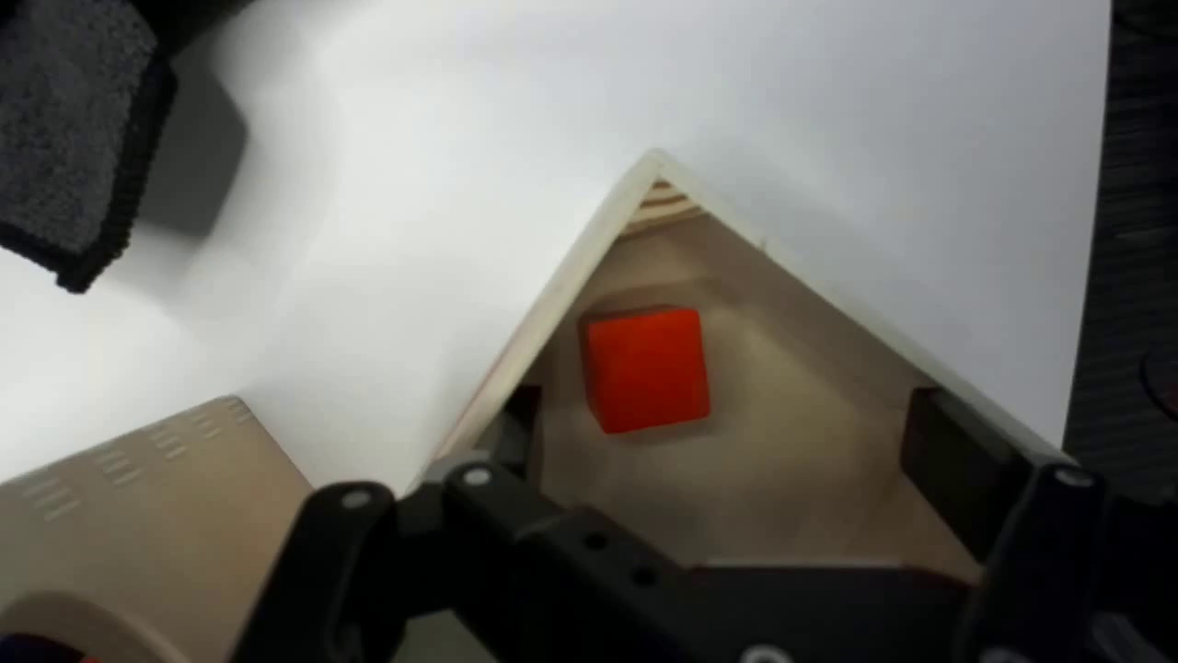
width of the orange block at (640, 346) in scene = 33 mm
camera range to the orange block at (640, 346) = 181 mm
